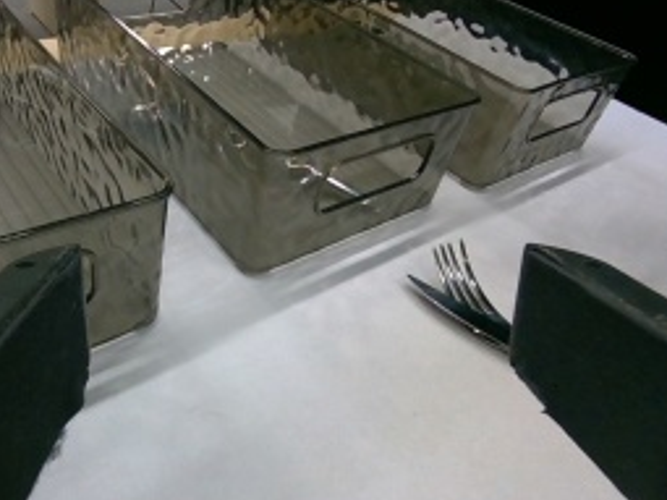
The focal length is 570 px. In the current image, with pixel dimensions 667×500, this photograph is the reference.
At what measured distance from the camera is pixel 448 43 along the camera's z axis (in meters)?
0.549

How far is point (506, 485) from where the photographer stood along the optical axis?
9.39 inches

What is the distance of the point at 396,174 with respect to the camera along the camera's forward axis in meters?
0.393

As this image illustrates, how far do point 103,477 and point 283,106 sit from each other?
307 millimetres

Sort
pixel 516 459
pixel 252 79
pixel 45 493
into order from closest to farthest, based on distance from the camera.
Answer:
pixel 45 493 → pixel 516 459 → pixel 252 79

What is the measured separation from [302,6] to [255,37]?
0.072 meters

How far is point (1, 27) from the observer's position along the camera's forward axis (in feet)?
1.009

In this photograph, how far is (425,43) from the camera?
389 millimetres

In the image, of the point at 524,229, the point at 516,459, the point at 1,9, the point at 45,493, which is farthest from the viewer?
the point at 524,229

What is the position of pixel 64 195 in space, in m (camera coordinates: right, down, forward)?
(-0.150, -0.031, 0.297)

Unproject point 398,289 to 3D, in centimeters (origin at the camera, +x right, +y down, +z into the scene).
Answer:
(3.4, 2.1, 31.1)

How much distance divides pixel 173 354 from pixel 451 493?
12.6 centimetres

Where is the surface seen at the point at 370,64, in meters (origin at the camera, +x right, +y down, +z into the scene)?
(0.023, -0.124, 0.381)

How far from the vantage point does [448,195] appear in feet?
1.286

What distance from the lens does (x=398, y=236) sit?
345 millimetres

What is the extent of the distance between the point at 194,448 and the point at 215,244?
11.8cm

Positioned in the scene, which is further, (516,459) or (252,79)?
(252,79)

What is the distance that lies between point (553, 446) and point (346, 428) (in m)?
0.091

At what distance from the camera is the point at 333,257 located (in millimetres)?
318

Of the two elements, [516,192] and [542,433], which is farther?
[516,192]

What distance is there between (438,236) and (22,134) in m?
0.265

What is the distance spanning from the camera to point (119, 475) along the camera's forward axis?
0.199 meters

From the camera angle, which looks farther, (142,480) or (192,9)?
(192,9)
